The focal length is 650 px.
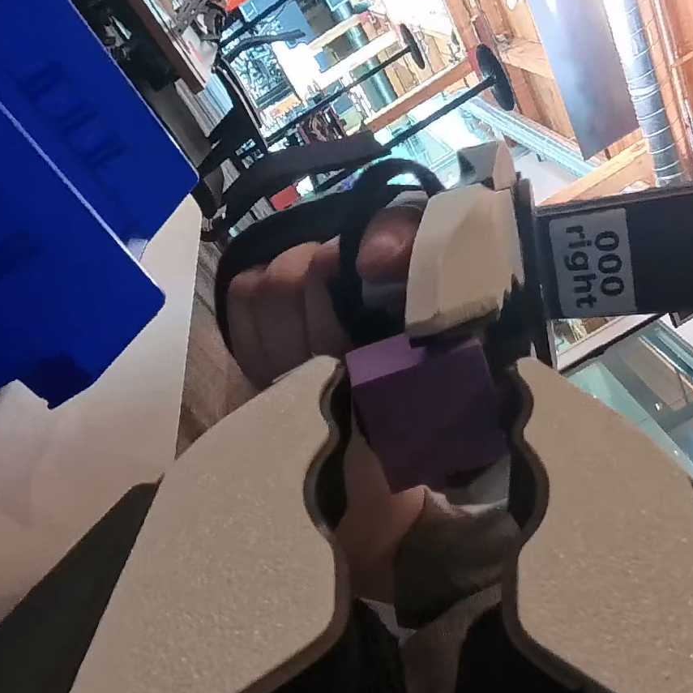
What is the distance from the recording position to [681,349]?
14.510 feet

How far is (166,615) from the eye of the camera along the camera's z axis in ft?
0.243

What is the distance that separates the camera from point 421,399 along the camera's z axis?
0.124 metres

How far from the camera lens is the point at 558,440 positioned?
0.316 feet

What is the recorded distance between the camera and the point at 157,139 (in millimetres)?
452

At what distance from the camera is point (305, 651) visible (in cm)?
6.7

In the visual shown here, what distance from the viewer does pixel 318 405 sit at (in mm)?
111

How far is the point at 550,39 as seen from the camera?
13.929 feet

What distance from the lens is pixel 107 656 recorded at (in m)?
0.070
